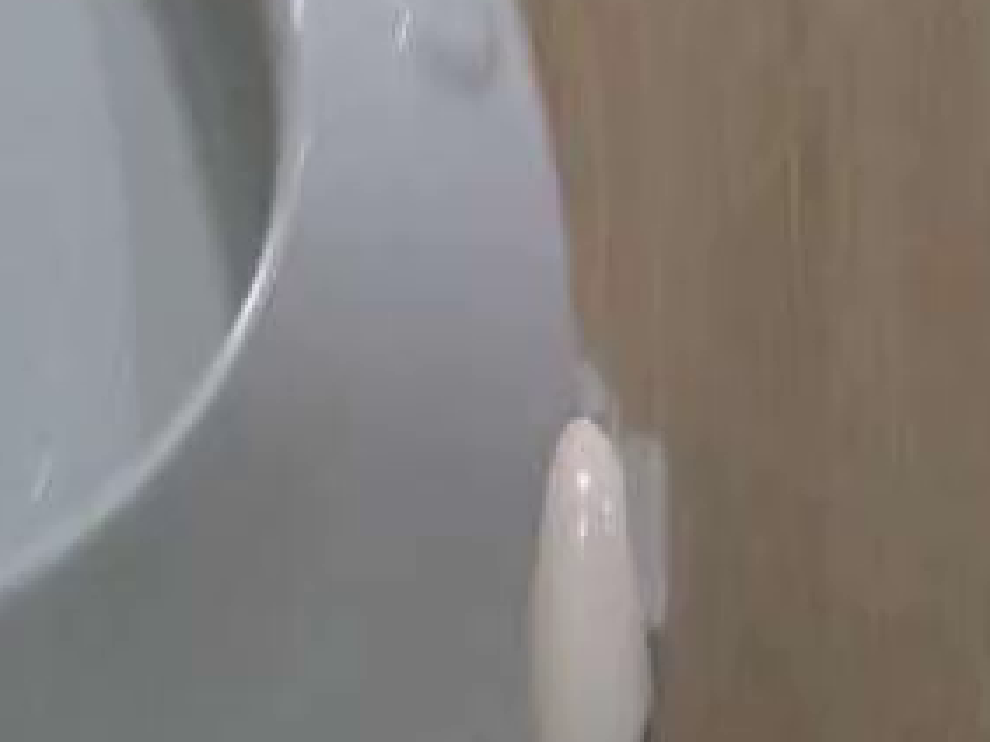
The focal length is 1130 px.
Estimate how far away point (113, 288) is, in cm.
32.6
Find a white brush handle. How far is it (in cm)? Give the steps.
Location: (585, 617)
Endpoints: (536, 699), (648, 702)
Span in the image = √((648 − 536)² + (702 − 699)²) = 112 px
True span ≈ 1.9 cm
Distance = focal length × true span ÷ span in the image = 1130 × 1.9 ÷ 112 = 19.2 cm
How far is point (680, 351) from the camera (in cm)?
74.3
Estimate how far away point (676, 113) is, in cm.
76.2
